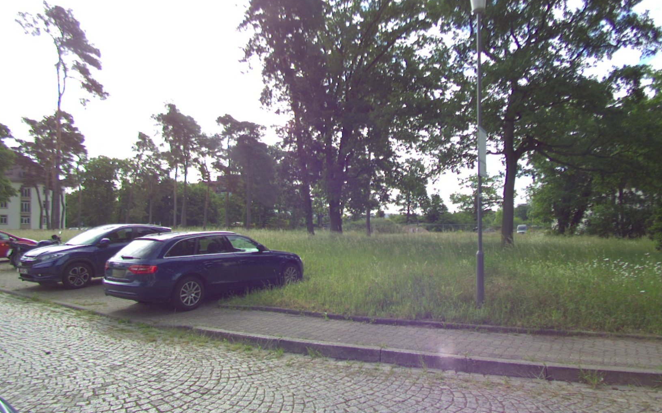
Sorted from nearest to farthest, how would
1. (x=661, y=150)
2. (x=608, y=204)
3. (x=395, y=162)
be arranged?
(x=661, y=150), (x=395, y=162), (x=608, y=204)

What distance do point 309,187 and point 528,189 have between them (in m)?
27.3

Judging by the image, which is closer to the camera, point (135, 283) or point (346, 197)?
point (135, 283)

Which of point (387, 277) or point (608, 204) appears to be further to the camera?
point (608, 204)

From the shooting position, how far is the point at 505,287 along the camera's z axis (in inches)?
265

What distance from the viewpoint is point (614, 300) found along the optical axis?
614 centimetres

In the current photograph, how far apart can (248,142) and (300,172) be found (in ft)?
142

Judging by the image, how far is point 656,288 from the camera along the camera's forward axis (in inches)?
256

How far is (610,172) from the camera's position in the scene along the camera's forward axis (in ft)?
71.6

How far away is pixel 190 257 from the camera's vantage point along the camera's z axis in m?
7.60

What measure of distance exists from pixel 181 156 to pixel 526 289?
201ft

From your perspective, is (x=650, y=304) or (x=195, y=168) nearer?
(x=650, y=304)

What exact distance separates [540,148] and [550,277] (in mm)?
16482

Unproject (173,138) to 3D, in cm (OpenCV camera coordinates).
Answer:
(-2543, -1065, 6542)

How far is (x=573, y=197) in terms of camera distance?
1640 inches

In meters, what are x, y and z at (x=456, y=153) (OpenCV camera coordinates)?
(6.41, -2.64, 20.70)

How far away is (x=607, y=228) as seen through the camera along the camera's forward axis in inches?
1518

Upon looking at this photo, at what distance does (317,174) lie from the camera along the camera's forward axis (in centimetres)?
2990

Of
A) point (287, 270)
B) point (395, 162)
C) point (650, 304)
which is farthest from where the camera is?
point (395, 162)

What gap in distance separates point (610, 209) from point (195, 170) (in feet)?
193

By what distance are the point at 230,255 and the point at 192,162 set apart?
207ft

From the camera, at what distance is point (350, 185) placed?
34.6 metres

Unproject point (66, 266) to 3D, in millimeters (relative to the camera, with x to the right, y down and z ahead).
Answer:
(-6589, 1452, 10069)
